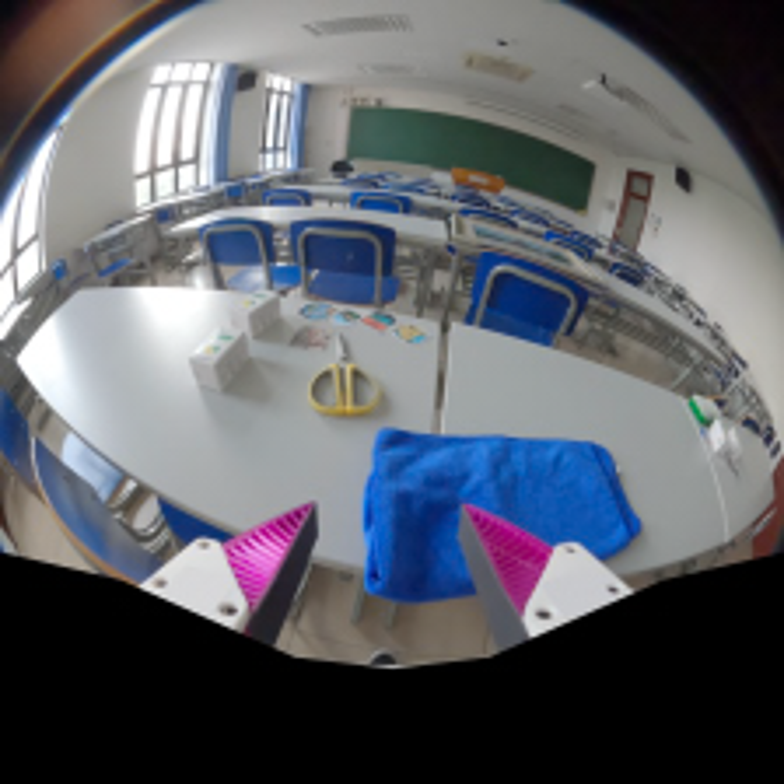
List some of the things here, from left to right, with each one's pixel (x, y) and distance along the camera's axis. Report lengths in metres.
1. white box: [218, 358]; 0.313 m
2. blue chair: [236, 239]; 0.964 m
3. white box: [253, 313]; 0.400 m
4. blue chair: [274, 197]; 1.574 m
5. blue chair: [341, 260]; 1.016 m
6. yellow scissors: [344, 372]; 0.371 m
7. blue chair: [362, 201]; 1.675 m
8. blue towel: [418, 484]; 0.254 m
9. blue chair: [512, 295]; 0.893 m
10. green chalkboard: [544, 169]; 4.687 m
11. blue chair: [628, 274]; 1.579 m

